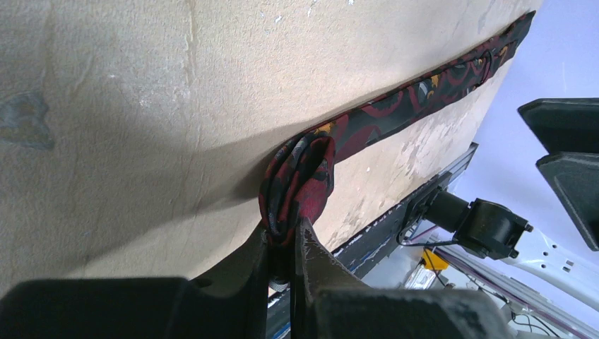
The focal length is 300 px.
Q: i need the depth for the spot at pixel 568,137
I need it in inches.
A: Roughly 7.2 in.
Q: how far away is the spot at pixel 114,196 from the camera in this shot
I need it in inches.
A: Roughly 4.4 in.
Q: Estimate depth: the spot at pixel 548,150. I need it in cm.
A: Roughly 19.4 cm.
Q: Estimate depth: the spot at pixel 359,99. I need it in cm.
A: Roughly 21.5 cm.
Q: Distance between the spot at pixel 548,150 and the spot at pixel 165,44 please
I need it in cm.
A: Roughly 22.6 cm.
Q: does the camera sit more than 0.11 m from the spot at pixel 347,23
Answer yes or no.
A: Yes.
